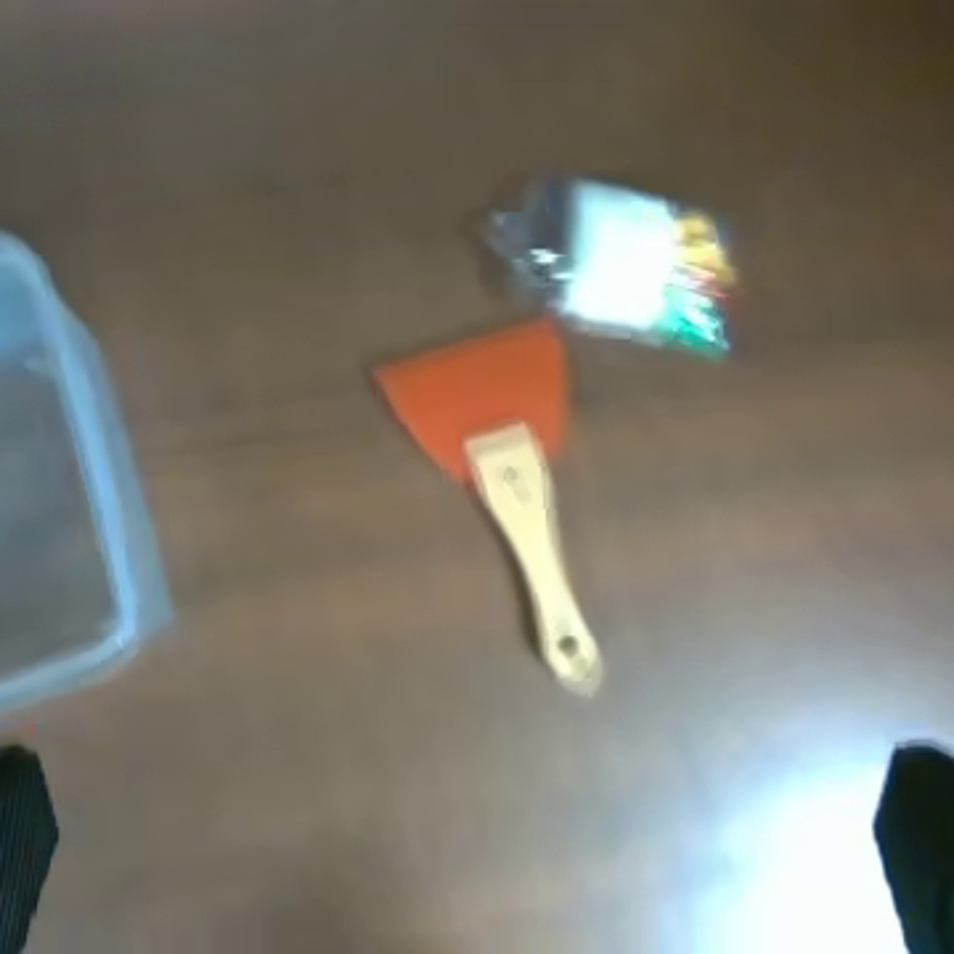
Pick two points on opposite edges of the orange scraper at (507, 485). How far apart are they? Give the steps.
Actual span: about 18.5 cm
Edge pixels: (463, 343), (571, 687)
Apparent span = sqrt((571 - 463)^2 + (687 - 343)^2) = 361 px
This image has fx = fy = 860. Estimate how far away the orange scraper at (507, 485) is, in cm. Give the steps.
Depth = focal length * actual span / apparent span = 860 * 18.5 / 361 = 44.1 cm
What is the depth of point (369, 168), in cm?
47.5
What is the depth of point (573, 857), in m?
0.422
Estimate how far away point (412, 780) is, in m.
0.425
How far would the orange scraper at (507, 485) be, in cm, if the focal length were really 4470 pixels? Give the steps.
Depth = focal length * actual span / apparent span = 4470 * 18.5 / 361 = 229.1 cm
